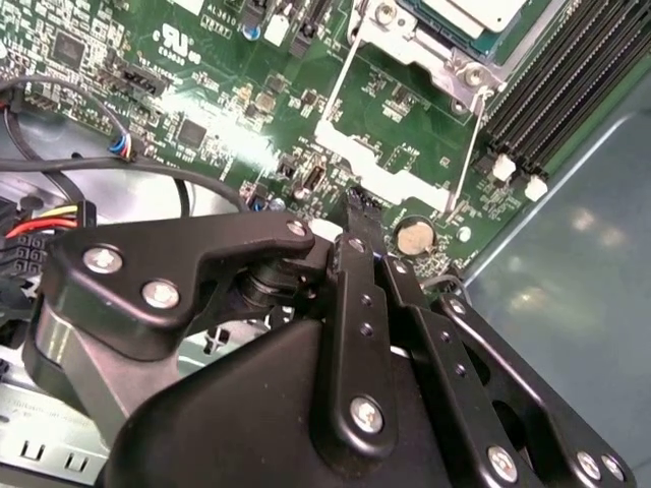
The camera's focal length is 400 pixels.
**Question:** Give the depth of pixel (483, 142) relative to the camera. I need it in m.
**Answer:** 0.190

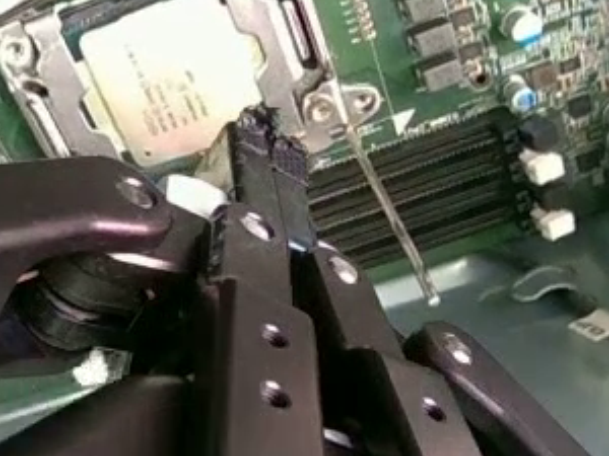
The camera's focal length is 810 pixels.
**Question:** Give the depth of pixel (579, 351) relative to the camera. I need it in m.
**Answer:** 0.227

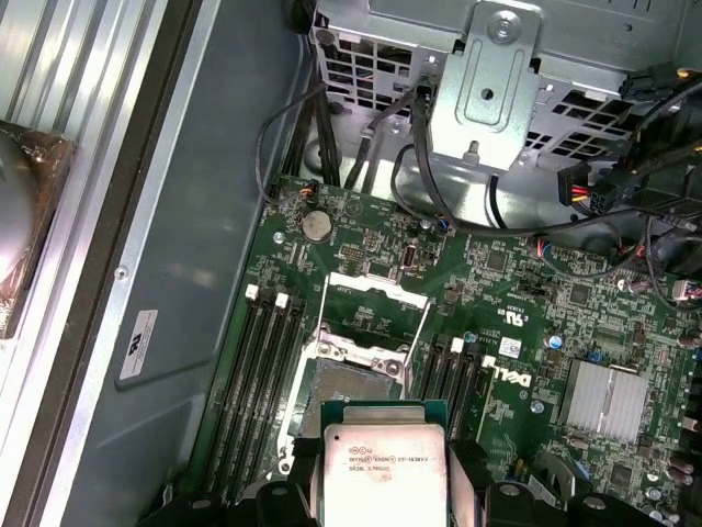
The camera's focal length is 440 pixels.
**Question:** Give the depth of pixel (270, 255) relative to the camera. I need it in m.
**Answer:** 0.299

